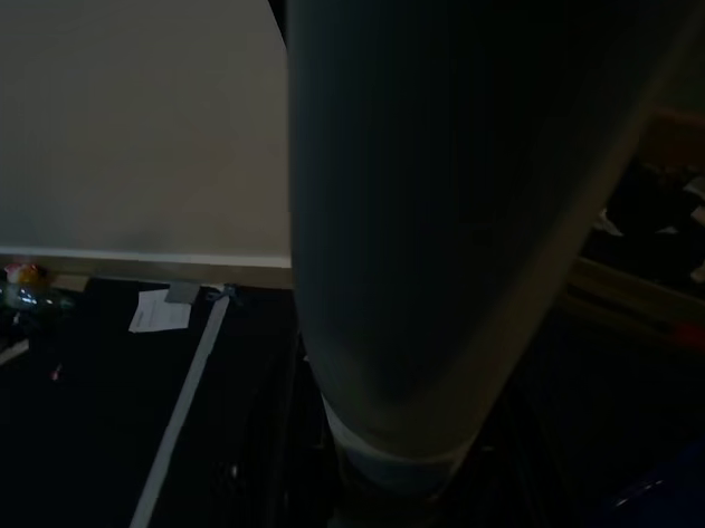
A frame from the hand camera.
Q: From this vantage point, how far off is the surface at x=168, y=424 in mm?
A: Approx. 799mm.
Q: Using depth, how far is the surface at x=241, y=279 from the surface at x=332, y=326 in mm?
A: Approx. 844mm.
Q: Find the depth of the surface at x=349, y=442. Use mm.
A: Approx. 70mm.
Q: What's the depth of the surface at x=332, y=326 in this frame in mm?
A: Approx. 62mm.
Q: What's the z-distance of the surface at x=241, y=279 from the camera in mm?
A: Approx. 879mm.
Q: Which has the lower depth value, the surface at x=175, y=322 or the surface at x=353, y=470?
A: The surface at x=353, y=470.
